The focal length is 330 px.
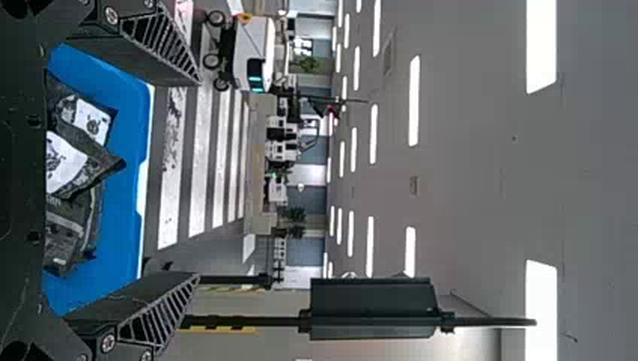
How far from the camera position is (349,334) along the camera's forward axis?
183.4 centimetres

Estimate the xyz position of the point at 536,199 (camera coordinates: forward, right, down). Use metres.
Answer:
(2.243, 1.507, 0.139)

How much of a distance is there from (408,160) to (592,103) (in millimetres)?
3070

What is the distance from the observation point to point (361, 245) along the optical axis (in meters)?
7.414

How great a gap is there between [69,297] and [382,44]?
717.7cm

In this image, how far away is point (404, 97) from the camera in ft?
17.285

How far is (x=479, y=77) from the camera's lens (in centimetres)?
305.5

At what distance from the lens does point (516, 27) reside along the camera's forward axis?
2549mm

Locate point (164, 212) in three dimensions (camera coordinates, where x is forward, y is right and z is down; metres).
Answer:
(2.663, -1.269, 0.276)

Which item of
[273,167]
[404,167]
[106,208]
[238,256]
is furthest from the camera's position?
[273,167]

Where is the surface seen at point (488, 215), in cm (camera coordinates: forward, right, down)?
(280.9, 146.4, 31.7)

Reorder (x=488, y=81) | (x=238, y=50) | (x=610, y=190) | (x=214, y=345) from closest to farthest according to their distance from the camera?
(x=610, y=190) < (x=214, y=345) < (x=488, y=81) < (x=238, y=50)

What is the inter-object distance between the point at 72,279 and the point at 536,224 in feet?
8.435

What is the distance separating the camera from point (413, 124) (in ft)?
15.503

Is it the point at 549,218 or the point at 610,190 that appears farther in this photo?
the point at 549,218

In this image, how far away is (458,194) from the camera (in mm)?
3343

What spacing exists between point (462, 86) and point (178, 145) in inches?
112.81

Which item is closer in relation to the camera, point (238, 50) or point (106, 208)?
point (106, 208)

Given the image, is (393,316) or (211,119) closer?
(393,316)

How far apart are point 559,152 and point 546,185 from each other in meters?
0.230

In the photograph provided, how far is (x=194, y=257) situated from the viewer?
3549 millimetres

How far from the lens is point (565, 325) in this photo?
1.943m

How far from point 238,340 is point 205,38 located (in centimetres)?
306.4
